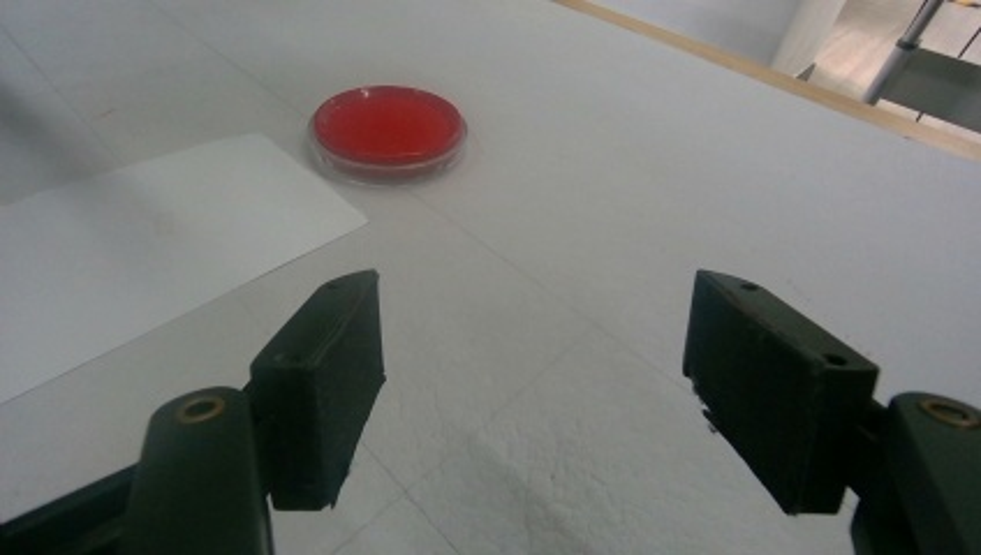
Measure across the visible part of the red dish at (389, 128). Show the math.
Physical size ≈ 7.6 cm
Edge pixels: (311, 131), (466, 131)
Size in pixels = 466 - 311 = 155 px
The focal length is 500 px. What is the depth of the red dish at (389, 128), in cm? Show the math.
Distance = focal length · physical size / size in pixels = 500 · 7.6 / 155 = 24.5 cm
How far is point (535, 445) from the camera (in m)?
0.154
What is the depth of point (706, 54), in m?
0.470
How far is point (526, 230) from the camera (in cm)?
22.7
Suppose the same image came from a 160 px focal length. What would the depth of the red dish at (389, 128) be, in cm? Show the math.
Distance = focal length · physical size / size in pixels = 160 · 7.6 / 155 = 7.8 cm
